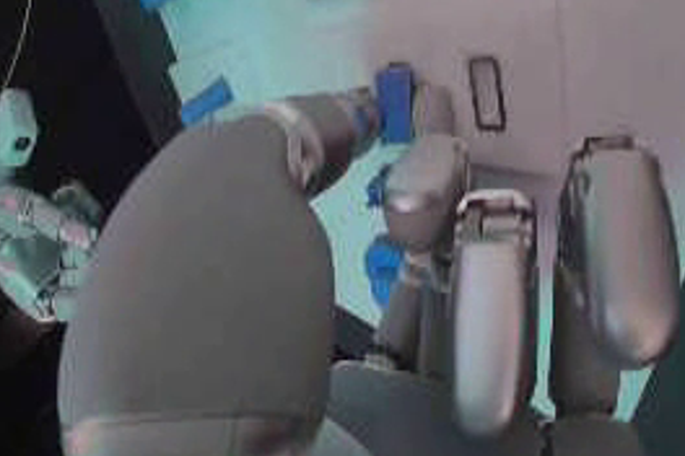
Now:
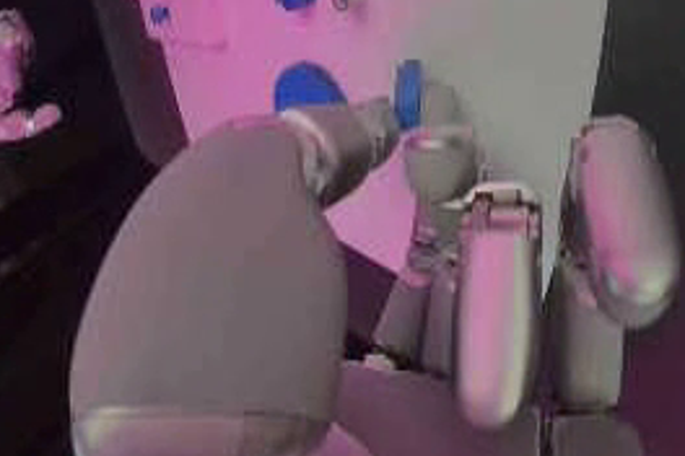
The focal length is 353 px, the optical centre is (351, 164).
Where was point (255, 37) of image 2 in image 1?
[339, 204]
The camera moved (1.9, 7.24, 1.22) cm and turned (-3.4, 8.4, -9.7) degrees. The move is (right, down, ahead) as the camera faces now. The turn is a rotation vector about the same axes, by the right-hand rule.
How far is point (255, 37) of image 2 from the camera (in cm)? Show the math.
In image 1: (339, 204)
Lens distortion: too large to triangulate
Estimated depth ≈ 22.9 cm
